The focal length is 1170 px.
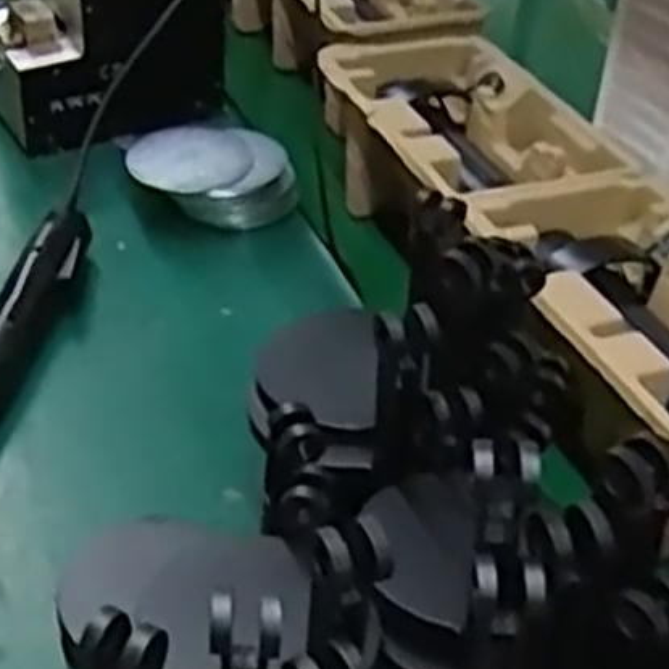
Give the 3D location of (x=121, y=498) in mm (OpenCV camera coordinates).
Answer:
(-122, 94, 666)

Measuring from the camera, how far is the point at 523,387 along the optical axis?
0.57 metres

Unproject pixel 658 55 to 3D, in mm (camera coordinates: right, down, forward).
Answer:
(209, -182, 780)

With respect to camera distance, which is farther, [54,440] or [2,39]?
[2,39]

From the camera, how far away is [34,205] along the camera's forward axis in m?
0.88

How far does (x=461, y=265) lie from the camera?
529 mm

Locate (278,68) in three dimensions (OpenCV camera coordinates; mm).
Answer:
(-54, -257, 1121)

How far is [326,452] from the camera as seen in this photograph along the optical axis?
1.851 ft

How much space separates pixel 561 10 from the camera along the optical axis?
1.46 metres

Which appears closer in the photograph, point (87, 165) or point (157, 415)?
point (157, 415)

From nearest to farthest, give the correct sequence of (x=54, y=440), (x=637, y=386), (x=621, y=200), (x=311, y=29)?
(x=637, y=386) < (x=54, y=440) < (x=621, y=200) < (x=311, y=29)

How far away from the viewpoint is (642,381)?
0.63m

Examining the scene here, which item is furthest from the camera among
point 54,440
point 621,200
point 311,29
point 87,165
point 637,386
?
point 311,29

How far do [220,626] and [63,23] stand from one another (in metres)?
0.68

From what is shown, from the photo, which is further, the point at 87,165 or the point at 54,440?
the point at 87,165

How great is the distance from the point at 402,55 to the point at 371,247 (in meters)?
0.15

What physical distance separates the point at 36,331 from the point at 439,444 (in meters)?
0.31

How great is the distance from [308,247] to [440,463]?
1.067ft

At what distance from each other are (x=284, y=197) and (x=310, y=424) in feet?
1.19

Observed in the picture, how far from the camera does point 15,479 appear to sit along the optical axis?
66.2 cm

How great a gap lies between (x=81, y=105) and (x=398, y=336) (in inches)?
20.27

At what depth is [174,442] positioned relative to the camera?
70.9 centimetres

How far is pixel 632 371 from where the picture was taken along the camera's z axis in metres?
0.63
